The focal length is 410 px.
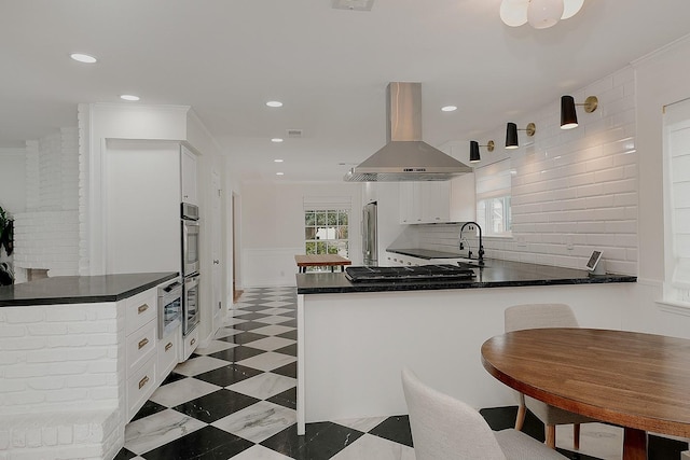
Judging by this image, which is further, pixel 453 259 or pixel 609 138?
pixel 453 259

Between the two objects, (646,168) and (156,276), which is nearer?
(646,168)

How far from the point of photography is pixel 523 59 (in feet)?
8.45

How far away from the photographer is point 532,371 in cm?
130

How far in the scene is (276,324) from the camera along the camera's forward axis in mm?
5125

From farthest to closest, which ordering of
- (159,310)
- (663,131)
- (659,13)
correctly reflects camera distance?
(159,310) > (663,131) > (659,13)

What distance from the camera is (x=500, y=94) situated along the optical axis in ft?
10.6

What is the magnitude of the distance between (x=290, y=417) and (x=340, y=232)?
646 cm

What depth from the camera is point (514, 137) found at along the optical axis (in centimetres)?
338

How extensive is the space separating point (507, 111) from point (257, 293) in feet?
18.6

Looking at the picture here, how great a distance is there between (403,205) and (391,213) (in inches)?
18.2

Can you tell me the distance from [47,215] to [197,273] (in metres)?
1.88

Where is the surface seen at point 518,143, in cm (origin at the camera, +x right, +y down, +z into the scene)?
(155, -77, 363)

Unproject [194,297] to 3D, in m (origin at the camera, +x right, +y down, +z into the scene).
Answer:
(-1.44, 0.65, 3.89)

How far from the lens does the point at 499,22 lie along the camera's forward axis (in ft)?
6.95

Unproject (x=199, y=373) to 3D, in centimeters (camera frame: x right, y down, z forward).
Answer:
(-122, 120, 340)

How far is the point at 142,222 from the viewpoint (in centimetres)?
348

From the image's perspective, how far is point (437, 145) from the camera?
208 inches

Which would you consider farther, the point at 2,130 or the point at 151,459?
the point at 2,130

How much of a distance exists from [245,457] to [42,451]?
3.25 feet

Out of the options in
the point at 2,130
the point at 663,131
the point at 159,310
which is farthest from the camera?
the point at 2,130

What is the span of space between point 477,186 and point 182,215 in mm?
3255

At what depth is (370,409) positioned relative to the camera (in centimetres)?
254
